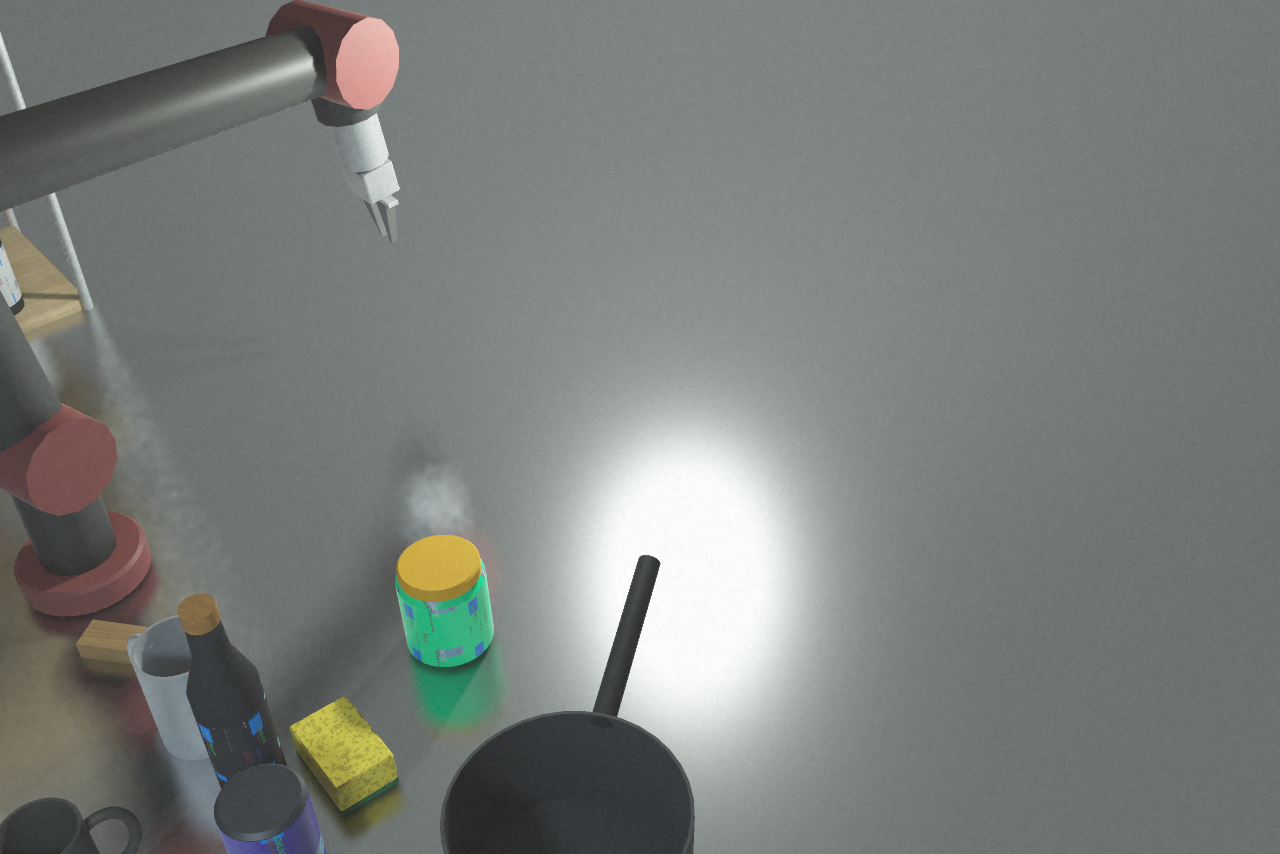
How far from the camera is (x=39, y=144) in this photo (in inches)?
46.26

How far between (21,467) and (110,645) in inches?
7.85

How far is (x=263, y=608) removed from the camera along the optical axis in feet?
4.521

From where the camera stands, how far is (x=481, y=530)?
4.797 feet

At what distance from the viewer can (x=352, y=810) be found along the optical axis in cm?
117.8

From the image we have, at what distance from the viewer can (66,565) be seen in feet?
4.480

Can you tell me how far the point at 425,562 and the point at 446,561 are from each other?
0.80 inches

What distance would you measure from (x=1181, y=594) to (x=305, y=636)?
0.899m

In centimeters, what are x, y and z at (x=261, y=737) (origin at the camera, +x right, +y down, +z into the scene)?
(-32.7, 26.8, 114.0)

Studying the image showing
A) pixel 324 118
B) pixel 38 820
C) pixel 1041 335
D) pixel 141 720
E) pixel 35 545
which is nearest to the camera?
pixel 38 820

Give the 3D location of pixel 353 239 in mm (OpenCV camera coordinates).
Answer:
(-427, -280, 1969)

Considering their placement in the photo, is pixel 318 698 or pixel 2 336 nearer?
pixel 2 336

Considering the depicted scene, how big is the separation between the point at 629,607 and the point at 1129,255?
1.067 metres

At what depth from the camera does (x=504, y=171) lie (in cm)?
212.5

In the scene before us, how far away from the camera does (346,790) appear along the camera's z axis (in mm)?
1159

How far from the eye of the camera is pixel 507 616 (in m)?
1.359
